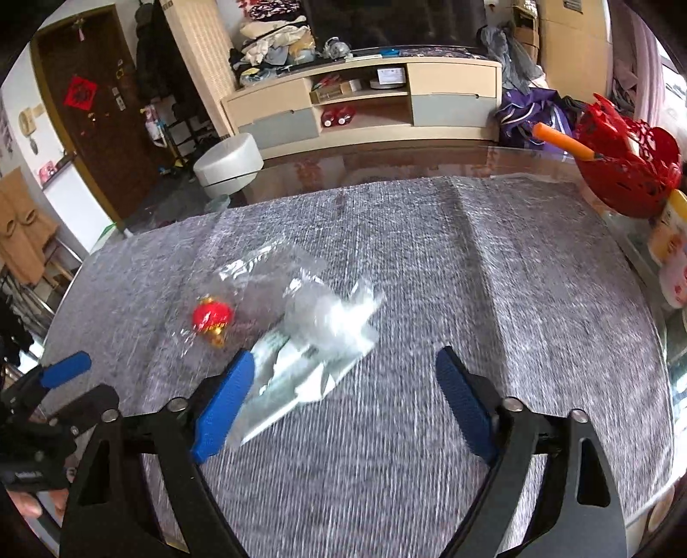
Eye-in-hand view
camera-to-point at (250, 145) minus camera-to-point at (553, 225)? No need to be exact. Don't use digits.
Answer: Ninety centimetres.
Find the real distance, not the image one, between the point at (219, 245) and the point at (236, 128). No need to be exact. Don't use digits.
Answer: One hundred thirty-four centimetres.
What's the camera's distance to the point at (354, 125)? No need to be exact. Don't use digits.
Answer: One hundred twenty-six centimetres.
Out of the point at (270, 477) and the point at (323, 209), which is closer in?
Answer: The point at (270, 477).
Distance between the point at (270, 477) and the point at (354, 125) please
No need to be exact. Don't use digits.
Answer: One hundred fifty centimetres.
